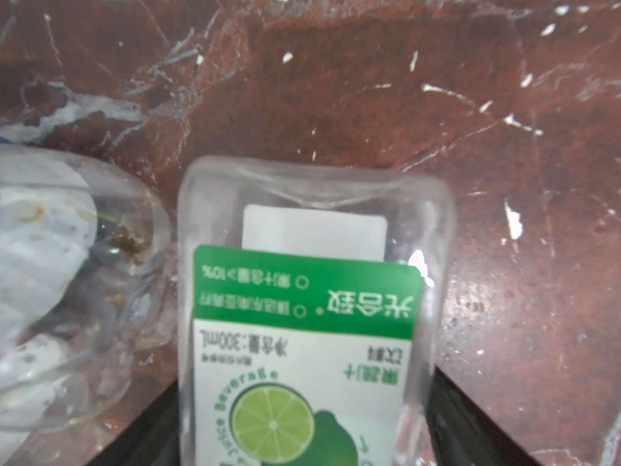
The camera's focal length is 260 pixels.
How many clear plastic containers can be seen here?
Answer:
There are two clear plastic containers.
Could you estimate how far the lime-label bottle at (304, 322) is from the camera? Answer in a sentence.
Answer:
The lime-label bottle at (304, 322) sits 0.059 m from the camera.
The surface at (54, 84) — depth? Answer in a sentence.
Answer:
Relative to the camera, the surface at (54, 84) sits at a depth of 0.095 m.
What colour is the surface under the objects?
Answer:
Reddish brown with whitish streaks
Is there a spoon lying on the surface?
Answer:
No, there is no spoon in view.
